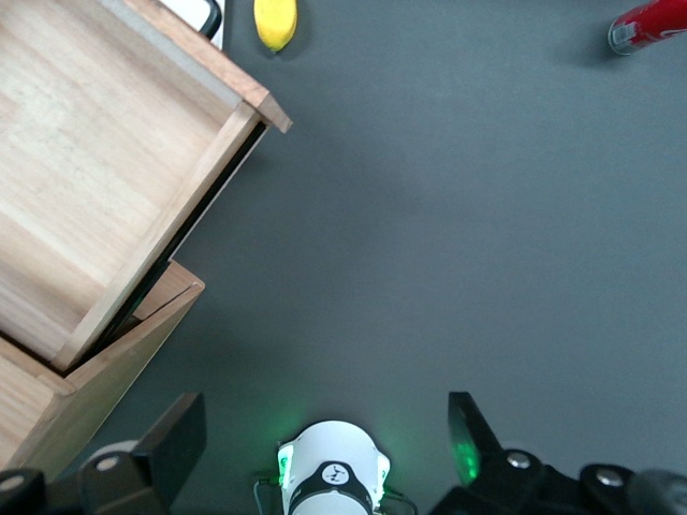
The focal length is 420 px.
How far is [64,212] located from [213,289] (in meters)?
0.269

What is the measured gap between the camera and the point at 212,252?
2.086ft

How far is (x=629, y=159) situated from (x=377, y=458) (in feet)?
2.009

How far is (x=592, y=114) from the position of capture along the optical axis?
592mm

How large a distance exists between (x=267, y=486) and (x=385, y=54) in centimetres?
73.6

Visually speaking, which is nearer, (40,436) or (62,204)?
(40,436)

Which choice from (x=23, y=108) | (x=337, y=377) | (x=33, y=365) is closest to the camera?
(x=33, y=365)

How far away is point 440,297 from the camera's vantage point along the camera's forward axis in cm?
65.4

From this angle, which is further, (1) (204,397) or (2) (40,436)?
(1) (204,397)

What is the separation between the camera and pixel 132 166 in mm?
399

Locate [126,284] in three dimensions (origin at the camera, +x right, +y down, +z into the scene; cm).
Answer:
(-18.9, 2.3, 34.9)

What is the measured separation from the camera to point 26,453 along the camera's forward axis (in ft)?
1.099

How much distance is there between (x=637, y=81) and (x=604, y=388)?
0.487 metres

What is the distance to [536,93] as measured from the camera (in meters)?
0.586

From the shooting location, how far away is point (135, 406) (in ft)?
2.283

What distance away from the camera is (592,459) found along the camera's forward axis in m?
0.724

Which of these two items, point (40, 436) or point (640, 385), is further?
point (640, 385)

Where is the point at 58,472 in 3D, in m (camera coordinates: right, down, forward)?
(-0.420, 0.312, 0.594)

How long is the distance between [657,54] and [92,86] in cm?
71.0

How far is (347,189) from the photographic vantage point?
2.016 ft

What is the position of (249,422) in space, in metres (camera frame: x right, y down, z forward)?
(-0.169, 0.281, 0.703)

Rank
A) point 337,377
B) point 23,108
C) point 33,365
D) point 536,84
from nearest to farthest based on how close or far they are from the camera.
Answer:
point 33,365 < point 23,108 < point 536,84 < point 337,377

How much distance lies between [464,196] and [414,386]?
1.052ft
